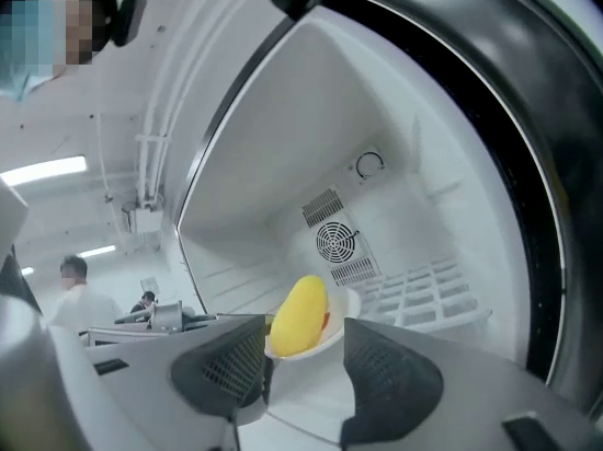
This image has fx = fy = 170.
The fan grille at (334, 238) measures 7.3 cm across.
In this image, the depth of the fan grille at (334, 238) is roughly 30.5 cm.
